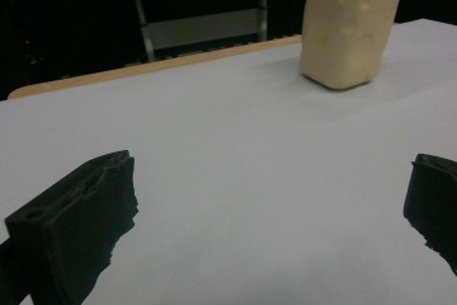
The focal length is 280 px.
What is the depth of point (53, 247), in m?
0.056
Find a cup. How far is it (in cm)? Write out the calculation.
Pixel: (345, 41)
Opposite edges: (302, 45), (385, 45)
Span in the image = 385 − 302 = 83 px
Actual span ≈ 9.7 cm
Distance = focal length × actual span / span in the image = 280 × 9.7 / 83 = 32.7 cm
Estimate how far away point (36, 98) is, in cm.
35.3
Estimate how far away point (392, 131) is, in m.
0.276
